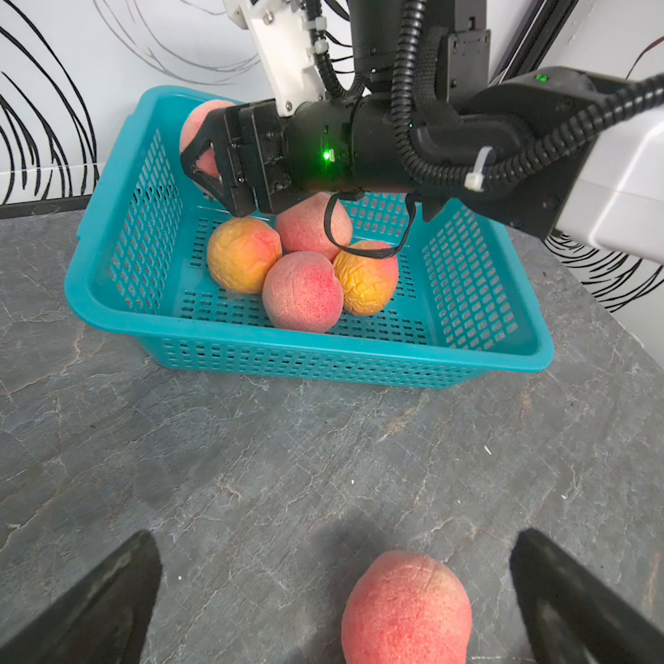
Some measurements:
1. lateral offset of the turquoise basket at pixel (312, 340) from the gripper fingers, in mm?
I'd say 14 millimeters left.
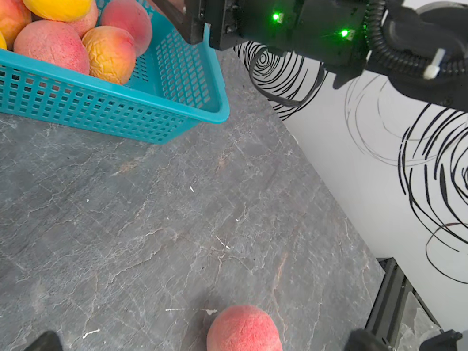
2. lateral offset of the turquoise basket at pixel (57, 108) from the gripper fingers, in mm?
I'd say 152 millimeters left.
